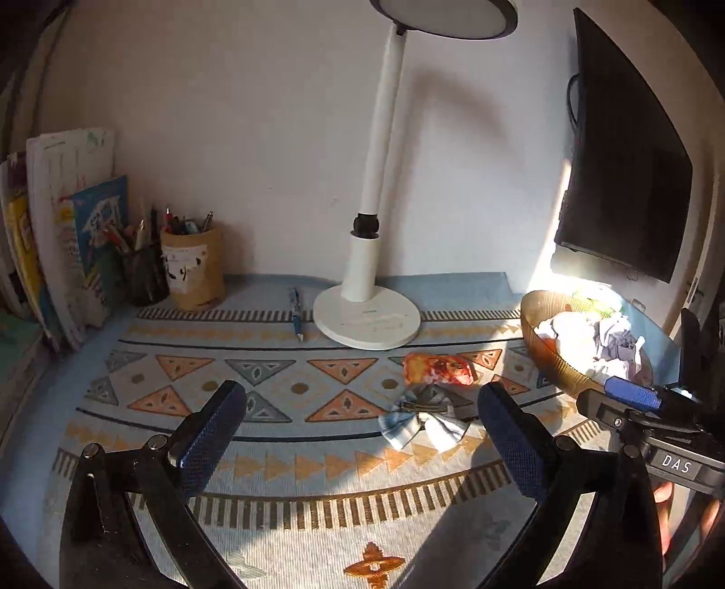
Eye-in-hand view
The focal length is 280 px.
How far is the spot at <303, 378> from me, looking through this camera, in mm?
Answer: 298 mm
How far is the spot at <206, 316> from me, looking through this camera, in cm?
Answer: 37 cm
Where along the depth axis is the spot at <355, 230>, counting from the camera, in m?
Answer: 0.38 m
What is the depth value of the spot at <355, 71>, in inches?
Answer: 12 in
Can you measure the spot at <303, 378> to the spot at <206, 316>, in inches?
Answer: 7 in
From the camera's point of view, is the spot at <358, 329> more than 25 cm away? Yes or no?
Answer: Yes
